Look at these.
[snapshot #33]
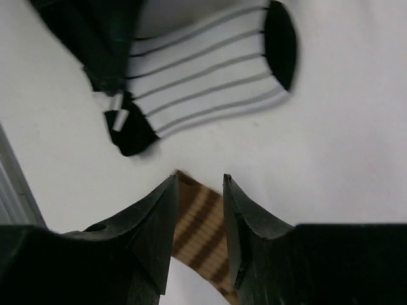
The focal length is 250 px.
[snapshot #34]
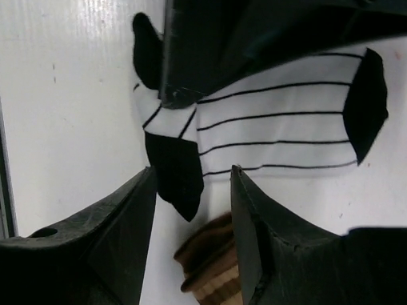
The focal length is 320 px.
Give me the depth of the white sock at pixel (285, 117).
0.201 m
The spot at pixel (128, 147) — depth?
0.198 m
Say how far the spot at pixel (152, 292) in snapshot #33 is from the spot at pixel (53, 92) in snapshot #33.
0.220 m
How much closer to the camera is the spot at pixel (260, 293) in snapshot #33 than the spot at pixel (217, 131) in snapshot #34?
0.139 m
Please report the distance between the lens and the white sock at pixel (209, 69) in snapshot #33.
0.219 m
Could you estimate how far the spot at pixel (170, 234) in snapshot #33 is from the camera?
0.129 m
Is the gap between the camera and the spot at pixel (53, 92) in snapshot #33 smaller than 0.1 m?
no
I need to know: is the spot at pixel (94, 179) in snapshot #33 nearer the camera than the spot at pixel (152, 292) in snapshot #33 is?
no
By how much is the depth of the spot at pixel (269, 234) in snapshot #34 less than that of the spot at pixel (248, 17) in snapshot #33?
0.133 m
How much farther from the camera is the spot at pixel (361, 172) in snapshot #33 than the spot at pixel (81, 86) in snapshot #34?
0.033 m
